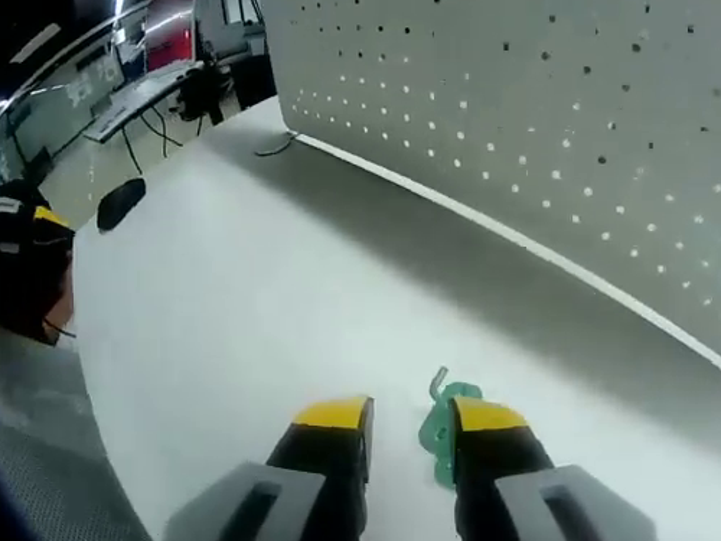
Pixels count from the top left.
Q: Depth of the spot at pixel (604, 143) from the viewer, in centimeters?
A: 12.3 centimeters, roughly.
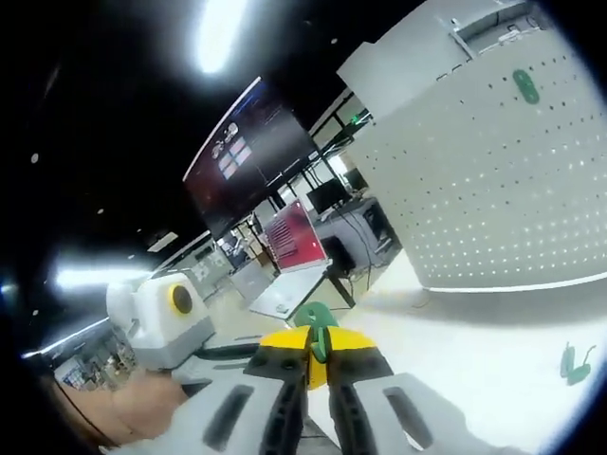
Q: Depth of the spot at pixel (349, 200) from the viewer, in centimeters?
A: 309.3 centimeters, roughly.
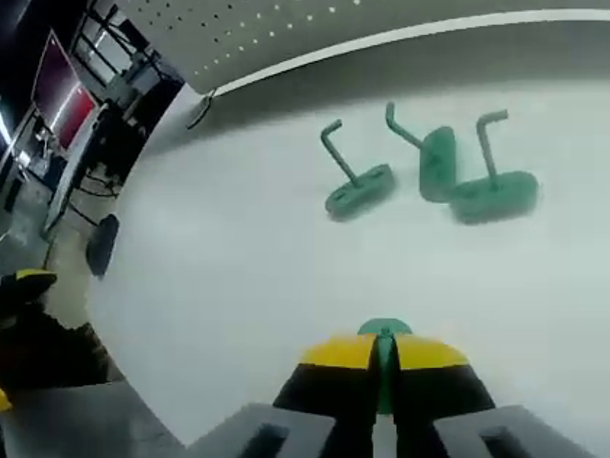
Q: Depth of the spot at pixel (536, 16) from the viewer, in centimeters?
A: 15.2 centimeters, roughly.
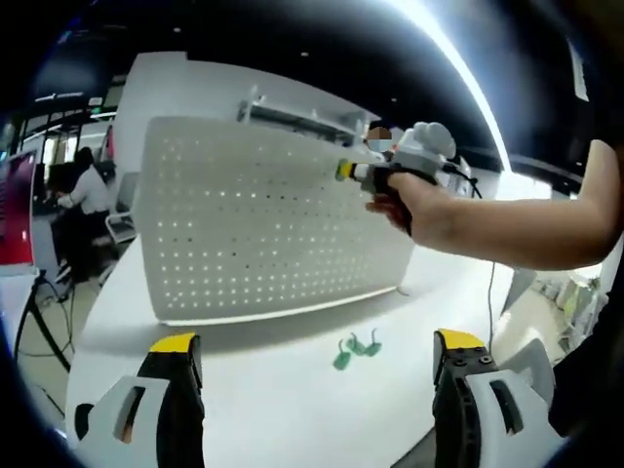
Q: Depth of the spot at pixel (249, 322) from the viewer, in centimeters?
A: 39.4 centimeters, roughly.
